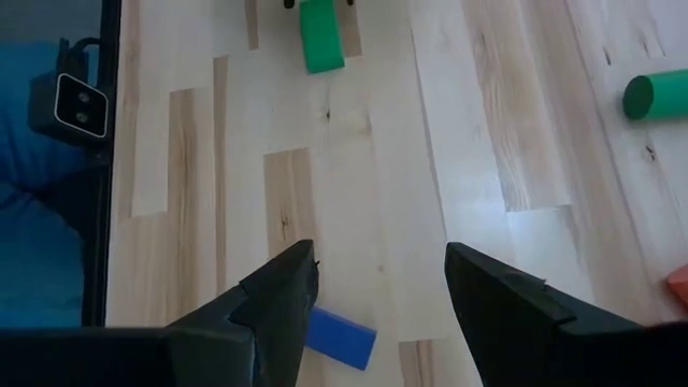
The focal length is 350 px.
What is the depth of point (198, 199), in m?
0.285
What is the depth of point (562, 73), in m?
0.259
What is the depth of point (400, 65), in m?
0.282
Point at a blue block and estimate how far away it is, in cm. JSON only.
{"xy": [340, 339], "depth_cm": 23.1}
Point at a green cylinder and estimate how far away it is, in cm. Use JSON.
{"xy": [656, 96], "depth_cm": 21.9}
